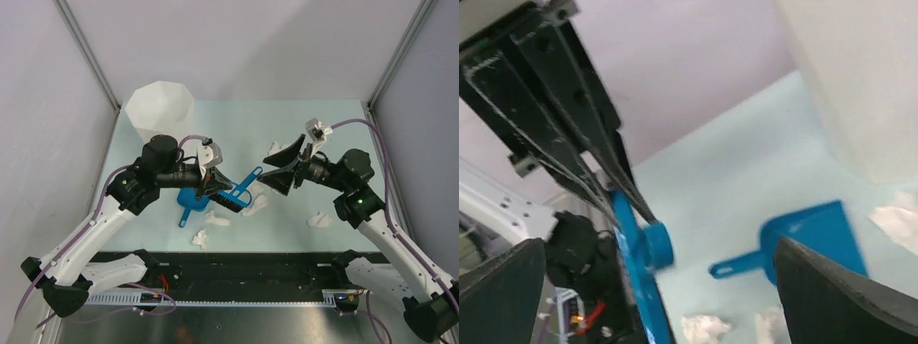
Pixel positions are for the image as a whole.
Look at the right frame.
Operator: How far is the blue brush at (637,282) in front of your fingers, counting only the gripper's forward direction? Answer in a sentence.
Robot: Along the gripper's pointing direction, the blue brush at (637,282) lies ahead of the fingertips by 3.8 cm.
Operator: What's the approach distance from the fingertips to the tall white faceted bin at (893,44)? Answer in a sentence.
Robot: The forward distance from the fingertips along the approach axis to the tall white faceted bin at (893,44) is 27.4 cm.
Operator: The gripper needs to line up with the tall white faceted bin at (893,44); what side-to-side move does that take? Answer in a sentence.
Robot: The left/right displacement of the tall white faceted bin at (893,44) relative to the tool tip is 21.7 cm to the right.
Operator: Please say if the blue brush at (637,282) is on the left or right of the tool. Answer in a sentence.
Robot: To bring the tool in line with the blue brush at (637,282), nudge it left.
